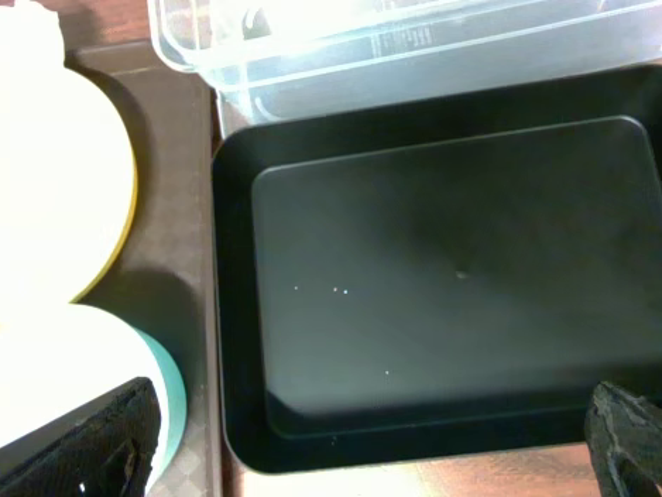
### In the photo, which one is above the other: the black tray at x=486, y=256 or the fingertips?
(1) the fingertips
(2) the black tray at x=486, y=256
2

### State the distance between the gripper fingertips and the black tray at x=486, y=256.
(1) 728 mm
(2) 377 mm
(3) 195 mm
3

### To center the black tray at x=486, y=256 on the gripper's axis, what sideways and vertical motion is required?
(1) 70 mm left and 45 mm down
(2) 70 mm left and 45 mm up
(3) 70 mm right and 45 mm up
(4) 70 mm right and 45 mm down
4

